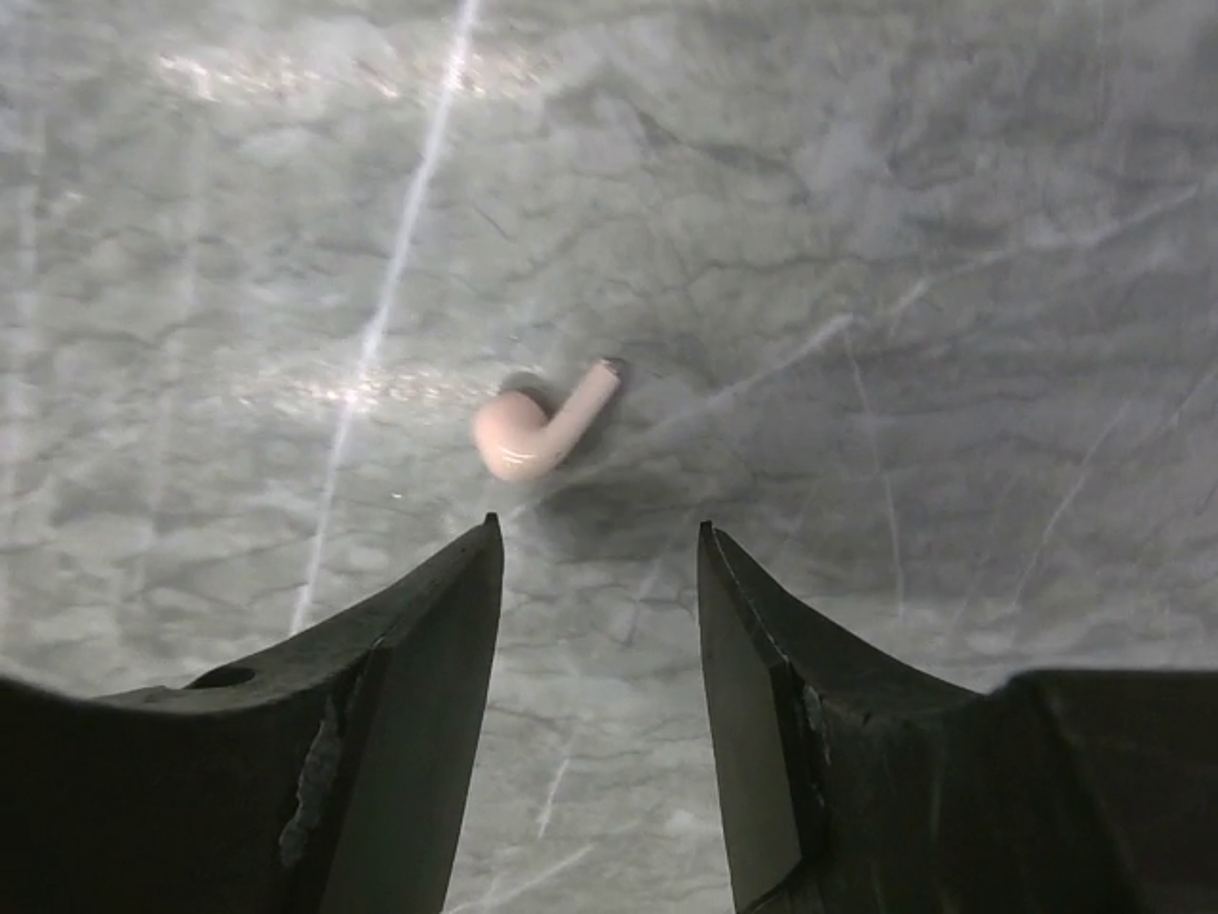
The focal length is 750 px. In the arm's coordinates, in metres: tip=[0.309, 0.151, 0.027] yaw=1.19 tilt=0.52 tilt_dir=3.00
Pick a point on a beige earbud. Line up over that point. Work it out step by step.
Beige earbud: at (522, 442)
Going straight down, the gripper lands at: (608, 512)
Offset right in the image ≈ -0.017 m
Offset up in the image ≈ 0.017 m
Image right, in the arm's axes = (cos(yaw), sin(yaw)) = (cos(1.19), sin(1.19)) = (0.372, 0.928)
Image up, in the arm's axes = (-sin(yaw), cos(yaw)) = (-0.928, 0.372)
Move = offset right * image right + offset up * image up = -0.017 * (0.372, 0.928) + 0.017 * (-0.928, 0.372) = (-0.022, -0.009) m
Target = tip + move = (0.309, 0.151) + (-0.022, -0.009) = (0.287, 0.142) m
Length of the move = sqrt((-0.022)^2 + (-0.009)^2) = 0.024 m
Lined up to begin with (within 0.02 m)? 0.024 >= 0.02, so no
